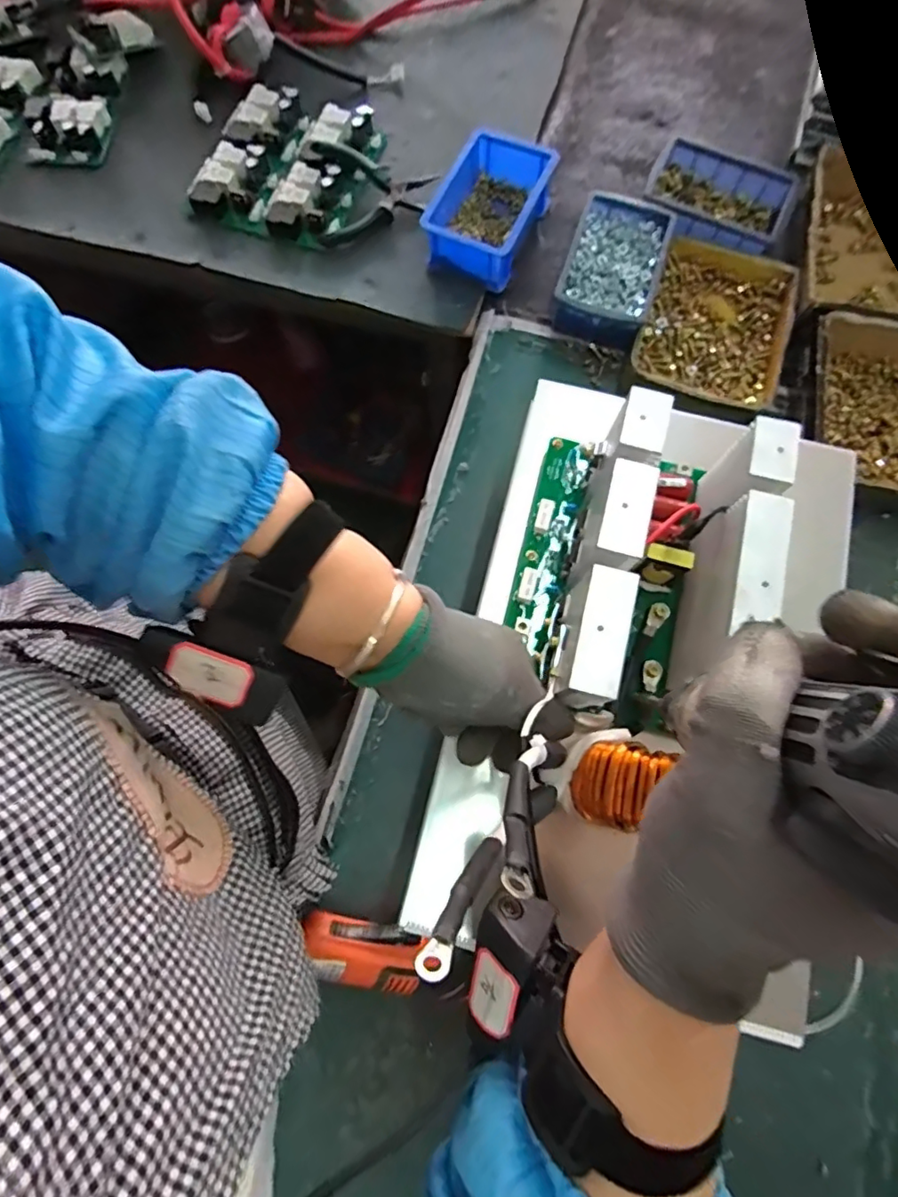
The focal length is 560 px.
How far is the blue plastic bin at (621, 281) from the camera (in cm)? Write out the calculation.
Endpoints: (636, 200), (590, 341)
Physical size ≈ 15.6 cm
Size in pixels = sqrt((636 - 590)^2 + (341 - 200)^2) = 148 px
Distance = focal length * physical size / size in pixels = 560 * 15.6 / 148 = 59.0 cm
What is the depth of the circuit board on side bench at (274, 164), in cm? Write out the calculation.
Endpoints: (330, 102), (264, 237)
Physical size ≈ 17.2 cm
Size in pixels = sqrt((330 - 264)^2 + (237 - 102)^2) = 150 px
Distance = focal length * physical size / size in pixels = 560 * 17.2 / 150 = 64.2 cm
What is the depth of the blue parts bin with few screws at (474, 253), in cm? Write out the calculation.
Endpoints: (520, 139), (453, 269)
Physical size ≈ 15.7 cm
Size in pixels = sqrt((520 - 453)^2 + (269 - 139)^2) = 146 px
Distance = focal length * physical size / size in pixels = 560 * 15.7 / 146 = 60.2 cm
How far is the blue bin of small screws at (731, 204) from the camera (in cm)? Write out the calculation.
Endpoints: (649, 176), (788, 220)
Physical size ≈ 15.8 cm
Size in pixels = sqrt((788 - 649)^2 + (220 - 176)^2) = 146 px
Distance = focal length * physical size / size in pixels = 560 * 15.8 / 146 = 60.6 cm
